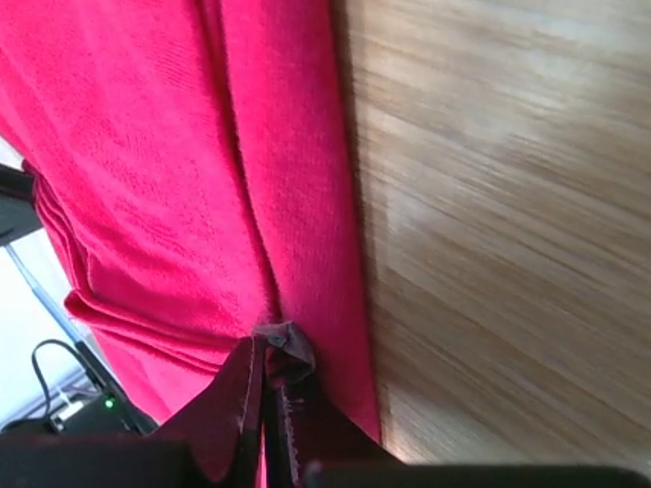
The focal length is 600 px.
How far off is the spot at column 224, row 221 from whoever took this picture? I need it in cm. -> 12.0
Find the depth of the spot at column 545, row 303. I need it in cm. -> 7.4
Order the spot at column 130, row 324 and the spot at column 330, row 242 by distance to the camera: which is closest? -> spot at column 330, row 242
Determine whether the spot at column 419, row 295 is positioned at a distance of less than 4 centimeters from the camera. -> no
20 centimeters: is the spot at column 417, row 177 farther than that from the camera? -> no
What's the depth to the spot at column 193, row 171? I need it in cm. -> 11.9
